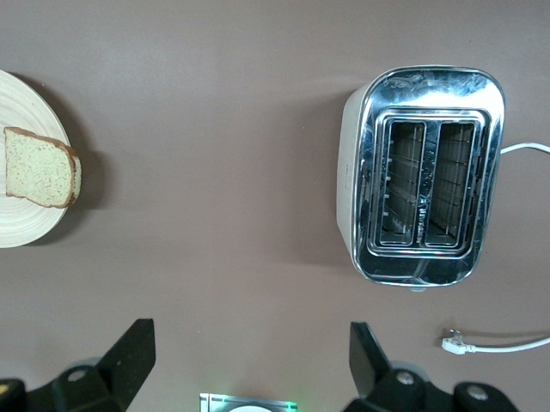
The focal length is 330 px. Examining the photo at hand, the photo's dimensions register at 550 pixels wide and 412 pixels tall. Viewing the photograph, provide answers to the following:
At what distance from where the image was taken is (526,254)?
567 millimetres

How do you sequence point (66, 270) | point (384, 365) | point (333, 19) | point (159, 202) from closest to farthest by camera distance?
point (384, 365)
point (333, 19)
point (159, 202)
point (66, 270)

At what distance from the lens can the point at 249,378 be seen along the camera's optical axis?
2.134 ft

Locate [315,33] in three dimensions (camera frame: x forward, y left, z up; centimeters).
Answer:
(50.6, -5.9, 26.7)

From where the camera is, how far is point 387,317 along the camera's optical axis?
0.61 m

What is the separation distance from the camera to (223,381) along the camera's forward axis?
65.5 cm

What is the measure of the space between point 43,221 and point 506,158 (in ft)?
2.54

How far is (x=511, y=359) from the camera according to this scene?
0.61 meters

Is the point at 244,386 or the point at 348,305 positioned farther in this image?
the point at 244,386

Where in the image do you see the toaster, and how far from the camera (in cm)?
(425, 197), 37.4 cm

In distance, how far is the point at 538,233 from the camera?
558 millimetres

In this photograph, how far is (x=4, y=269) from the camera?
623 mm

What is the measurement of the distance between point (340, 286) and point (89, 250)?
462 mm

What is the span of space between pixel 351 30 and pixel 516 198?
0.39m

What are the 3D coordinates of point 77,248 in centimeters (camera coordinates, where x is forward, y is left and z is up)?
(60.6, 36.6, -7.6)

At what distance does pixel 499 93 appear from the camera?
0.34m

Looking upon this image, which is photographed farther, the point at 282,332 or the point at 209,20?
the point at 282,332

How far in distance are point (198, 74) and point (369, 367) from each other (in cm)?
51.6
